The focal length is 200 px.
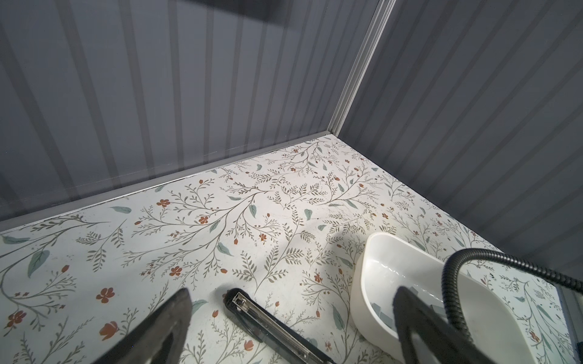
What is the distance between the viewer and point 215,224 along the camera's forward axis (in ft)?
1.170

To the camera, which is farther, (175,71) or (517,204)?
(517,204)

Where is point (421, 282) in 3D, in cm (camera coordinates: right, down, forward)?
(24.0, 17.3, 37.6)

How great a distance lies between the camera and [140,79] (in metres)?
0.311

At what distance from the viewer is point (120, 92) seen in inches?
11.91

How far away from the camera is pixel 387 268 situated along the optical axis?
38.6cm

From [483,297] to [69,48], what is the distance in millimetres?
675

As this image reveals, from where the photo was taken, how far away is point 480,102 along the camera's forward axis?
21.29 inches

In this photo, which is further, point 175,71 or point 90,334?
point 175,71

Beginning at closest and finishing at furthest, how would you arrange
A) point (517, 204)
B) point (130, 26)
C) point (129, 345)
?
1. point (129, 345)
2. point (130, 26)
3. point (517, 204)

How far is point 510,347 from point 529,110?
49.8cm

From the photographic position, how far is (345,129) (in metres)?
0.827

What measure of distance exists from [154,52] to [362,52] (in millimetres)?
626

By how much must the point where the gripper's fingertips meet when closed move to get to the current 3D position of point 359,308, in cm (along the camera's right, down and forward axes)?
(9.3, 11.1, 18.5)

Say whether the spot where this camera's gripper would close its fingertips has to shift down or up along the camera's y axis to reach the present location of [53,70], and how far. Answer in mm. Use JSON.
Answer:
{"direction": "up", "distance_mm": 176}

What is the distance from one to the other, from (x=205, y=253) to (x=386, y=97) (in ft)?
2.281

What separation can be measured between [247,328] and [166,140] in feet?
1.111

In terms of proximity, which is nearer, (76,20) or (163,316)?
(163,316)

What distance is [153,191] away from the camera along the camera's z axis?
0.369 m

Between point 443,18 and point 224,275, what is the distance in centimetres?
77.5

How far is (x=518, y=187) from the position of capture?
540mm

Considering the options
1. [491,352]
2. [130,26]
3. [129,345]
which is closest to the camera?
[129,345]

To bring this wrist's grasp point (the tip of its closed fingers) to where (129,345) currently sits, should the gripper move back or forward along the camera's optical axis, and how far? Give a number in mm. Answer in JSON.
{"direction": "back", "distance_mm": 32}

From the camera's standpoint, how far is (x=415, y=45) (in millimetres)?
599

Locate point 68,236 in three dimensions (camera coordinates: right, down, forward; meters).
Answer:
(-0.305, 0.070, 0.279)

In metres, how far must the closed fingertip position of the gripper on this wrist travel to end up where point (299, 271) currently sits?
0.261

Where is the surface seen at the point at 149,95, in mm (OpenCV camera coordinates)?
(-231, -131, 330)
